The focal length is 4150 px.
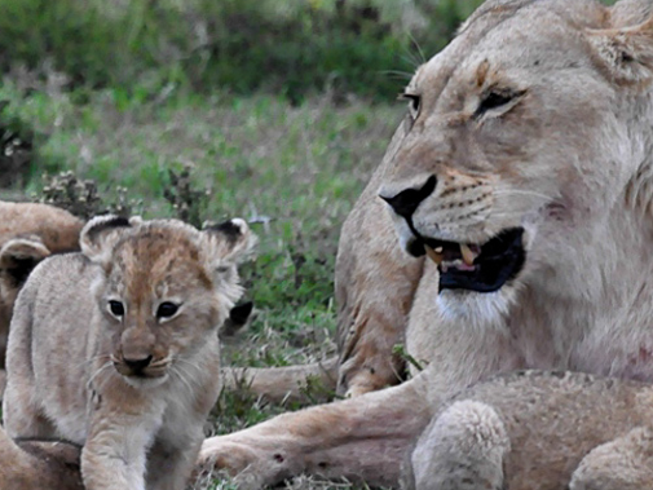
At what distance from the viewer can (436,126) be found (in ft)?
36.8

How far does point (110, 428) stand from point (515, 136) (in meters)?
1.50

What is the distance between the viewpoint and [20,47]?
75.7 ft

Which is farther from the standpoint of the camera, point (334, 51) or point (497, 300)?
point (334, 51)

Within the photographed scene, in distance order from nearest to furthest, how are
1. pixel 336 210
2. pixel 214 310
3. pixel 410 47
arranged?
pixel 214 310, pixel 336 210, pixel 410 47

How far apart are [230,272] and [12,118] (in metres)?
9.64

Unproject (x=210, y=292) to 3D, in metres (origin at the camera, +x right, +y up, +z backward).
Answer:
(-0.29, -0.12, -10.24)

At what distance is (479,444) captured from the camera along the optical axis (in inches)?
441

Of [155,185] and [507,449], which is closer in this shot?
[507,449]

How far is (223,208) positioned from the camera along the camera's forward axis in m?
17.9

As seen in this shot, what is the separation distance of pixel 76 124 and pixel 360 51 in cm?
252

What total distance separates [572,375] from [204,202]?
20.6 feet

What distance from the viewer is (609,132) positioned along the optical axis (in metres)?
11.2

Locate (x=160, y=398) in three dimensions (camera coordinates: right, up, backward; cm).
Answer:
(-41, -38, -1036)

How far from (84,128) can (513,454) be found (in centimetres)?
973

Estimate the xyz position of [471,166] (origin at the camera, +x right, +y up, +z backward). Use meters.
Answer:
(0.38, 0.21, -11.00)

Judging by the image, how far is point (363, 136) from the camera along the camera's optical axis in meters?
20.7

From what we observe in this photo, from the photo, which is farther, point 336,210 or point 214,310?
point 336,210

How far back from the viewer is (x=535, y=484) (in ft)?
37.1

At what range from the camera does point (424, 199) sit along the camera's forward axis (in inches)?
428

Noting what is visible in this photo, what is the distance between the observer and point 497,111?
11.1 meters

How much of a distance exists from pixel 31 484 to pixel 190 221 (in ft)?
22.0

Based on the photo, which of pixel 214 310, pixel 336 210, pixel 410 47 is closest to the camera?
pixel 214 310
